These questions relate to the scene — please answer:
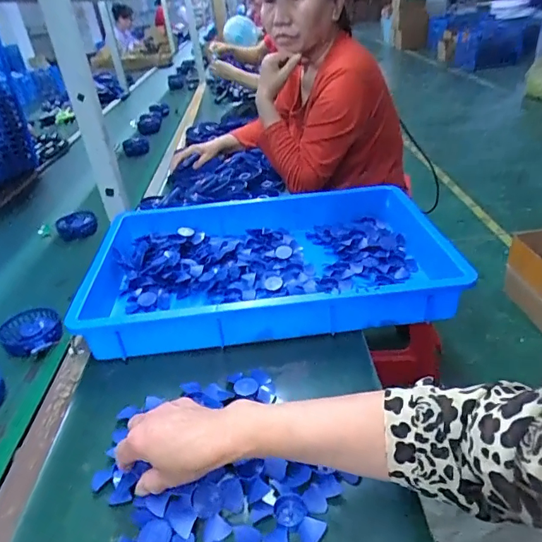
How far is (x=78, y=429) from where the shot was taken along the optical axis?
0.552m

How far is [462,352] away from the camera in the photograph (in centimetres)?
154.9

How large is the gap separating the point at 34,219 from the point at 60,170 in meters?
0.293

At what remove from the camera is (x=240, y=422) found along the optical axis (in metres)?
0.400

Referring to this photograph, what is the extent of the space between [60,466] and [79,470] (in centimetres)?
2.3

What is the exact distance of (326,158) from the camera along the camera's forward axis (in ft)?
3.305

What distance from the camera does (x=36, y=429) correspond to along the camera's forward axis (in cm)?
55.8

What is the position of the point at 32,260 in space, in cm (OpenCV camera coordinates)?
(-53.8, -2.4, 103.9)

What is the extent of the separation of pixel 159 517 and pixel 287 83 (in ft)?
3.313

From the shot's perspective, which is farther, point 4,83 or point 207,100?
point 207,100

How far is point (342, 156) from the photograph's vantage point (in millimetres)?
1020

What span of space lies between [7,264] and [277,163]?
0.652 m

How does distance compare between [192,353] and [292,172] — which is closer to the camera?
[192,353]

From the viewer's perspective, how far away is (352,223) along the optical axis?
0.901m

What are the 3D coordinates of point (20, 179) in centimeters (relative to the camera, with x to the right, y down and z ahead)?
(-70.8, -25.8, 130.1)

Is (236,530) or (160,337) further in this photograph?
(160,337)

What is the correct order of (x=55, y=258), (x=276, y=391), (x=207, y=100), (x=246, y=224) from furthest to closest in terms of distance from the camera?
1. (x=207, y=100)
2. (x=55, y=258)
3. (x=246, y=224)
4. (x=276, y=391)

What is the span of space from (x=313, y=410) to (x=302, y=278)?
379mm

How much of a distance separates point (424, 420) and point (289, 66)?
0.869 m

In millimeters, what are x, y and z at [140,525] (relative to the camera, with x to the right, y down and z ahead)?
(-124, 243, 439)

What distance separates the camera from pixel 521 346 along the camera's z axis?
1.511 meters

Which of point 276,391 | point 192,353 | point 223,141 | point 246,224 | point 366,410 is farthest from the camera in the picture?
point 223,141

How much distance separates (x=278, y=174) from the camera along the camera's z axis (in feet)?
3.711
